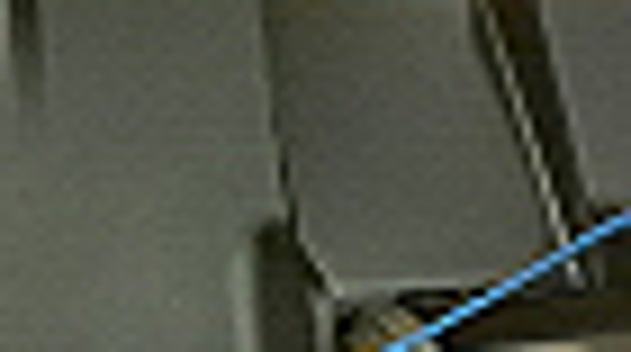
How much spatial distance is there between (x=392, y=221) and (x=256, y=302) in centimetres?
11.4

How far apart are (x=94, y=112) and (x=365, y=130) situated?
0.542ft

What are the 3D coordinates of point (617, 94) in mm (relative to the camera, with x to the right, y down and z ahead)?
(195, -52, 541)

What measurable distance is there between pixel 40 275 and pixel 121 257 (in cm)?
3.9

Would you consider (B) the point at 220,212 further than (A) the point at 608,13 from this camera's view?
No

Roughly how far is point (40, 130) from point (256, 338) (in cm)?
15.0

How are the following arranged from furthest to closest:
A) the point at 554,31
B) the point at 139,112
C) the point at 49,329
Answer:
the point at 554,31 > the point at 139,112 > the point at 49,329

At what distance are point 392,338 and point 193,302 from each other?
98 millimetres

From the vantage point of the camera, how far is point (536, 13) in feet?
1.784

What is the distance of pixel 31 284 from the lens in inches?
15.08

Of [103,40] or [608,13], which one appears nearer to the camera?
[103,40]

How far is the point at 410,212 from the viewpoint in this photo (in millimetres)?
489

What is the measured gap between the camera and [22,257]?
0.386 meters

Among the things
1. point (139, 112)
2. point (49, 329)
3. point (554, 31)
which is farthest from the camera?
point (554, 31)

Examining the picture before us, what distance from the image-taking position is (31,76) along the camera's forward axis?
0.416 metres

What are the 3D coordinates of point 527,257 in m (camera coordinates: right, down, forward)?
(0.130, 0.050, 0.507)

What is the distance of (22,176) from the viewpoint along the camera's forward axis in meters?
0.399

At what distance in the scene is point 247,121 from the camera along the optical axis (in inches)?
17.35

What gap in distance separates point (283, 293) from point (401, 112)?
0.165 metres

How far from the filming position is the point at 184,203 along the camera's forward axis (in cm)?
41.5

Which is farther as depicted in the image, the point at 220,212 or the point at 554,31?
the point at 554,31

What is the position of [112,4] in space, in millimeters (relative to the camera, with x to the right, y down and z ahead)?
(-109, -92, 442)

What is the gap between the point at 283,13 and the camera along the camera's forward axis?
517 millimetres
